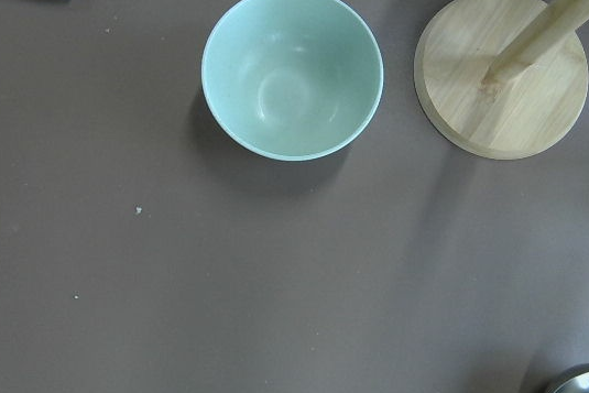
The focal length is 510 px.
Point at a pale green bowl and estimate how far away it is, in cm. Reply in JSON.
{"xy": [294, 69], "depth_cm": 42.0}
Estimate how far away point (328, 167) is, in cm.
42.3
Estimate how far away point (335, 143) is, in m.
0.377
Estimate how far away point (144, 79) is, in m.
0.426
